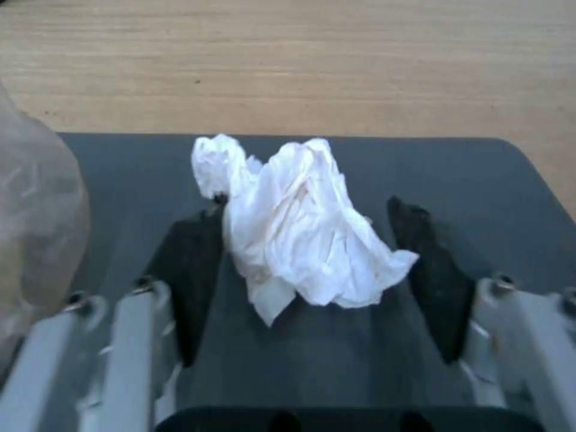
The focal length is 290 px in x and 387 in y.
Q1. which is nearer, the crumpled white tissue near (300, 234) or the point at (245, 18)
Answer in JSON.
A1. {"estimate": "crumpled white tissue near (300, 234)"}

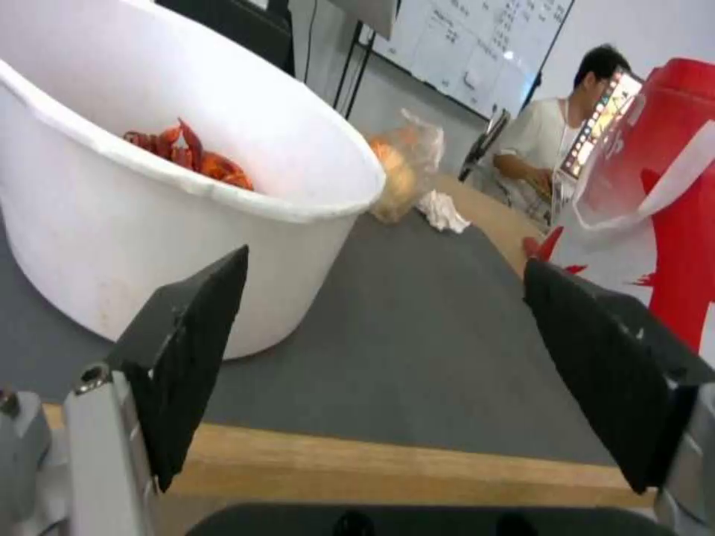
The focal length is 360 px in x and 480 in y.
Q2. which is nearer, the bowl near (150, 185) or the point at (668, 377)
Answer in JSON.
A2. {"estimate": "point at (668, 377)"}

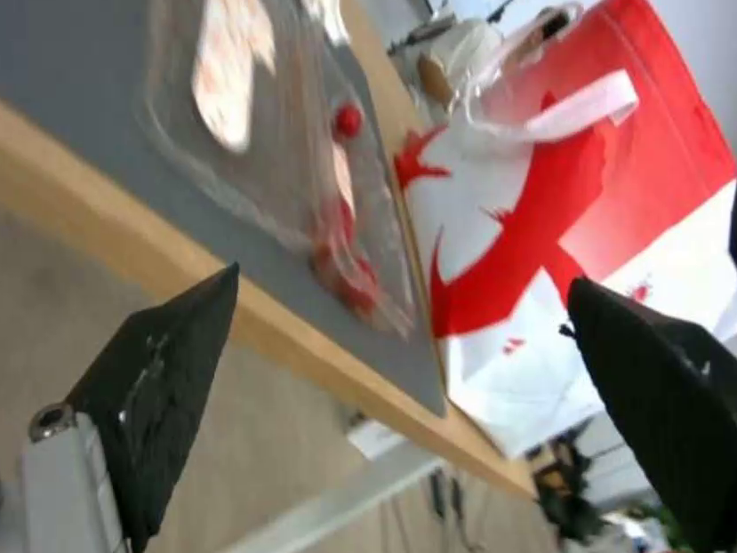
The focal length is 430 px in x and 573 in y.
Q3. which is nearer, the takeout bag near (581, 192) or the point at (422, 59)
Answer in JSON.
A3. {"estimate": "takeout bag near (581, 192)"}

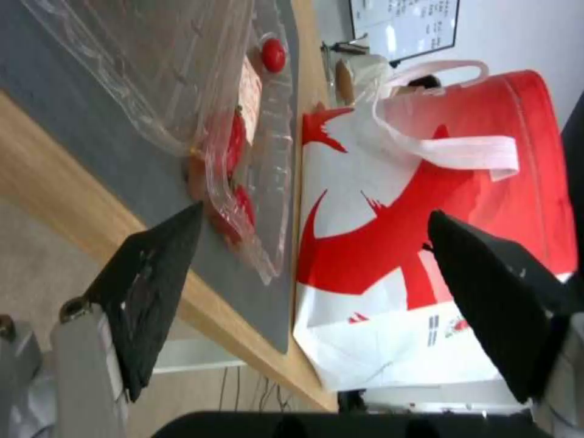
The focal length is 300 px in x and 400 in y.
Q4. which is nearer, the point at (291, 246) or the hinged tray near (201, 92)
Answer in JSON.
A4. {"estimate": "hinged tray near (201, 92)"}

